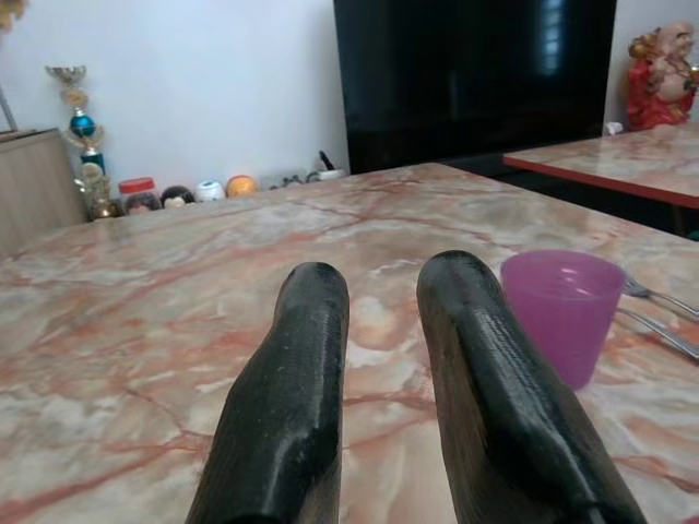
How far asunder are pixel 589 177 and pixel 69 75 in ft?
4.56

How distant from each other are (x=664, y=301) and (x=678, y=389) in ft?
0.42

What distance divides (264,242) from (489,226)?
32.7 centimetres

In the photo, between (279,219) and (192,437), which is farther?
(279,219)

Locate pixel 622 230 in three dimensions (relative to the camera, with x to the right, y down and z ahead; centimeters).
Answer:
(34.2, -4.2, 56.2)

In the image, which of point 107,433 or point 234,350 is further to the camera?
point 234,350

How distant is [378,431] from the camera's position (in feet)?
0.96

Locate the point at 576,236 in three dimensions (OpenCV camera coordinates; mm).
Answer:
(282, -34, 560)

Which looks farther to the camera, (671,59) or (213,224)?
(671,59)

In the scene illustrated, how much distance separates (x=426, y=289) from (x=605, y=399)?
10.36 inches

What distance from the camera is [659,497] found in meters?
0.23

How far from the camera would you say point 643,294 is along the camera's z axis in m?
0.41

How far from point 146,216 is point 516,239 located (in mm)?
710

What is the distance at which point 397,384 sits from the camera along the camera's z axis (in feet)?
1.09

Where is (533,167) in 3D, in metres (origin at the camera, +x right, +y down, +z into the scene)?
(0.420, -0.223, 1.030)

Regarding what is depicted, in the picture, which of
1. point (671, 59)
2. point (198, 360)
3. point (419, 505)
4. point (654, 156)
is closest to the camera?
point (419, 505)

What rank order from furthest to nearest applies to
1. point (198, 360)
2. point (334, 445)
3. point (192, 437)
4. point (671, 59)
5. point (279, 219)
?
1. point (671, 59)
2. point (279, 219)
3. point (198, 360)
4. point (192, 437)
5. point (334, 445)

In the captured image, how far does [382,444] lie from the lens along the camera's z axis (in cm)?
28.2

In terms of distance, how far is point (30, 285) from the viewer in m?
0.61

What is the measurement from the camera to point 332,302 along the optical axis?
3.36 inches

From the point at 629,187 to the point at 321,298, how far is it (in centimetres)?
88.4

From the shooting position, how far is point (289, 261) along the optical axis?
0.58 metres

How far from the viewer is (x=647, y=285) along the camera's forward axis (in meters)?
0.43
